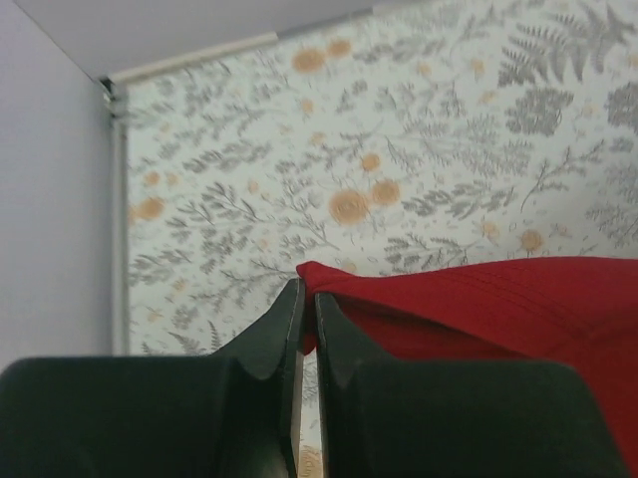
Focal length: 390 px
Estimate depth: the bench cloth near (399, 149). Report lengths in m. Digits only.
0.41
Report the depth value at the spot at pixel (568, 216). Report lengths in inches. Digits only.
14
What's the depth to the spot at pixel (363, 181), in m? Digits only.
0.41
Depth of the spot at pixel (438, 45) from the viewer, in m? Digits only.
0.45
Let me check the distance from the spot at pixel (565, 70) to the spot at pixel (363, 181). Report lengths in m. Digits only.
0.25
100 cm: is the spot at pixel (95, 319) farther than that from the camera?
No
